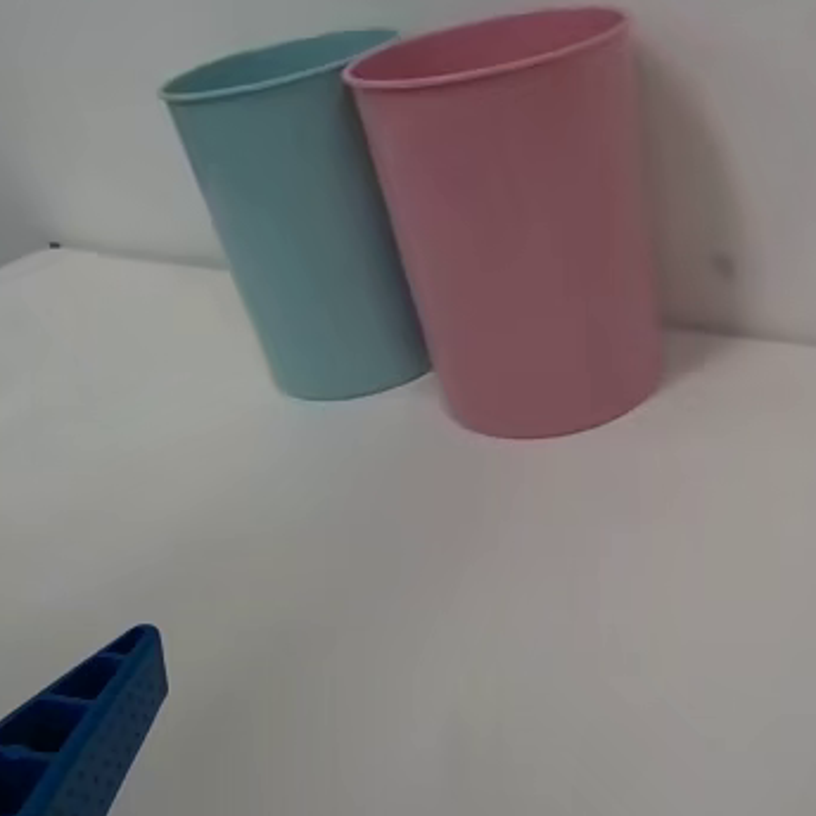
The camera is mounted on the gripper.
the tall pink plastic bin at <513, 190> len:
10.4 inches
breadth of the tall pink plastic bin at <513, 190>:
5.6 inches
less depth (the tall pink plastic bin at <513, 190> vs the light blue bin at <283, 164>):
the tall pink plastic bin
